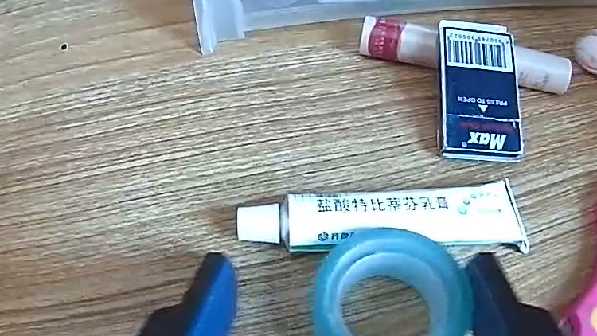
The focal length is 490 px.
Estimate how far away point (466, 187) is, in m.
0.14
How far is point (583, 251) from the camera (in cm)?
14.2
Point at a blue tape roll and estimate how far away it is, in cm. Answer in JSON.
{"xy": [392, 317], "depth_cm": 12.5}
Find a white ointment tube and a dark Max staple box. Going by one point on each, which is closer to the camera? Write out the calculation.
White ointment tube: pixel (384, 220), depth ~ 12.9 cm
Dark Max staple box: pixel (481, 88), depth ~ 16.2 cm
Compare the depths: 12.9 < 16.2
Answer: white ointment tube
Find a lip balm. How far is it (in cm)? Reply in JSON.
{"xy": [392, 41], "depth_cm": 17.8}
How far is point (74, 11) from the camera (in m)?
0.19
